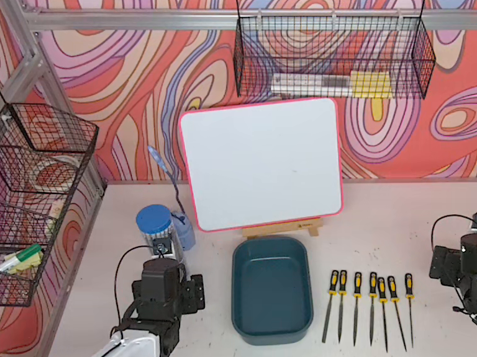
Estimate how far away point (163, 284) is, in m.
0.69
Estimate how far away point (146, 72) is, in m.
1.02
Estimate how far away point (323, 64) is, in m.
1.01
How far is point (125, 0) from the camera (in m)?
0.90
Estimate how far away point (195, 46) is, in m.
0.98
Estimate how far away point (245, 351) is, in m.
0.93
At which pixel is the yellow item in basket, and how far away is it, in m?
(374, 81), 0.924 m
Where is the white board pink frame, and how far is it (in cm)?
(269, 163), 104.5 cm
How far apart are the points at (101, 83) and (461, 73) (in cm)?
81.4
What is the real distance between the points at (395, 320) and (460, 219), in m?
0.31
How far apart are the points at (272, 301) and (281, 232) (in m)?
0.18
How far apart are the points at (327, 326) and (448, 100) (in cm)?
60.6
